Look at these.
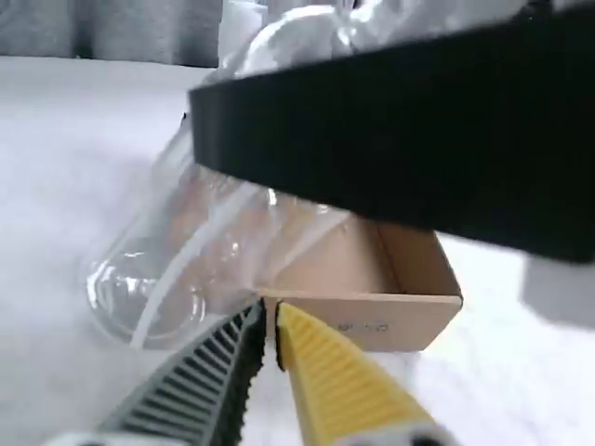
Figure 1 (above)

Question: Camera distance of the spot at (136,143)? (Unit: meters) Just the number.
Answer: 0.337

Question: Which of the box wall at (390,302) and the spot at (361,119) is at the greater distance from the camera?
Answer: box wall at (390,302)

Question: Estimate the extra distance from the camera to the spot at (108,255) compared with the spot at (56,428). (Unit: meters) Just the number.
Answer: 0.071

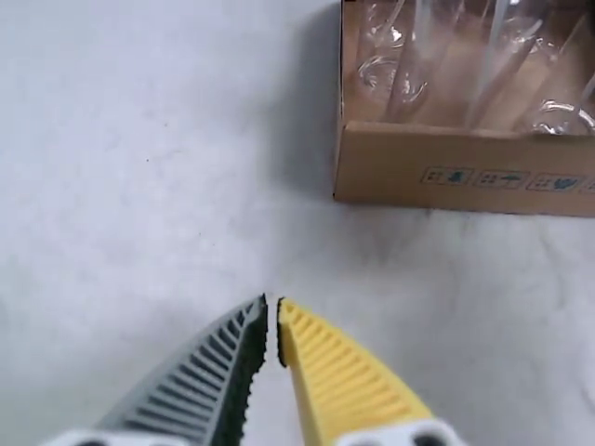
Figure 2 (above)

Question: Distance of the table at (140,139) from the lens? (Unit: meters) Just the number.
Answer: 0.215

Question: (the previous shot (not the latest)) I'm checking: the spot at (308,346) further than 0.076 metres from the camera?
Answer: yes

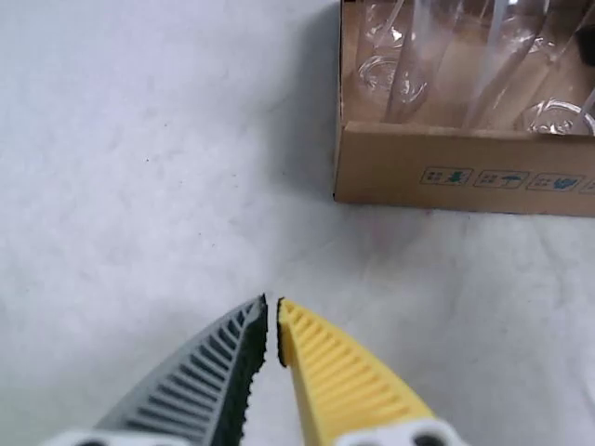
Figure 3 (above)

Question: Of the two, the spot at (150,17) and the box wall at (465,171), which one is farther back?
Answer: spot at (150,17)

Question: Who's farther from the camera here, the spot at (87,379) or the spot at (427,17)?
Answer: spot at (427,17)

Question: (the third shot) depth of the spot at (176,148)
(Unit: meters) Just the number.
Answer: 0.213

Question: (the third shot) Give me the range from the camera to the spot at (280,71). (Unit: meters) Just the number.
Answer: 0.238

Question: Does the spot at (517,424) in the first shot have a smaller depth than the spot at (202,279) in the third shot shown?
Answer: no

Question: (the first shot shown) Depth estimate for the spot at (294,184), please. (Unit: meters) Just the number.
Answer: 0.077

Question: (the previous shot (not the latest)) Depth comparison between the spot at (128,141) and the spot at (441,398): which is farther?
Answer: spot at (128,141)

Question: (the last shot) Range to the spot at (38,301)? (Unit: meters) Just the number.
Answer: 0.176

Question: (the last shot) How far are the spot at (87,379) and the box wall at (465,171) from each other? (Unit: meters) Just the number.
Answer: 0.171

